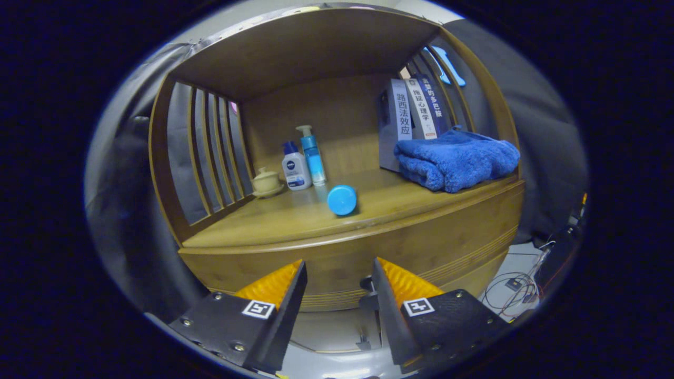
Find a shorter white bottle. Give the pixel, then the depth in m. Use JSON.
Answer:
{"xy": [296, 167], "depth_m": 0.411}

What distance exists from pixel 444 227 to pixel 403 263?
2.35 inches

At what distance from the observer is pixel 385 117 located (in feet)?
1.310

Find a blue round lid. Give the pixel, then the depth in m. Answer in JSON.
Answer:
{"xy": [342, 199], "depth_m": 0.181}

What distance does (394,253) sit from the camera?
0.501ft

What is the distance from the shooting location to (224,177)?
0.356 metres

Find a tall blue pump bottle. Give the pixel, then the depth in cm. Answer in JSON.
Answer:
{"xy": [311, 155], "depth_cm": 42.6}

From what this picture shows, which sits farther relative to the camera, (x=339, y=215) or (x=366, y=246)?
(x=339, y=215)

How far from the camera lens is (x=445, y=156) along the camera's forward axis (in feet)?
0.562

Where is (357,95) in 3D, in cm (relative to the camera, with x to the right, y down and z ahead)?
(5.1, -36.2, 44.8)

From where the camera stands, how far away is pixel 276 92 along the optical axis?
43.0 centimetres

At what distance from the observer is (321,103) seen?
17.75 inches

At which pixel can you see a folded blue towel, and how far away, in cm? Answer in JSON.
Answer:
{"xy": [456, 159], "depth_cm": 16.3}

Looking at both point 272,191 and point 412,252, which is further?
point 272,191

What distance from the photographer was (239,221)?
248 mm

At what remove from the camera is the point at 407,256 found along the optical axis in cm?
15.5

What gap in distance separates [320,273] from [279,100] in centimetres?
54.8

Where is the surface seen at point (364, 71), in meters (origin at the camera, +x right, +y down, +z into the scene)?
(0.072, -0.455, 0.406)

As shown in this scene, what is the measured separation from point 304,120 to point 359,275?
0.485m

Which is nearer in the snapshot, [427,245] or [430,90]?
[427,245]

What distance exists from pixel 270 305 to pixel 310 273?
0.293 feet

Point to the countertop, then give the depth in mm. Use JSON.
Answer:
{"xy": [294, 216], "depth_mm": 223}

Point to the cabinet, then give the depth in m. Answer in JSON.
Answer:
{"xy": [448, 237], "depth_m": 0.155}
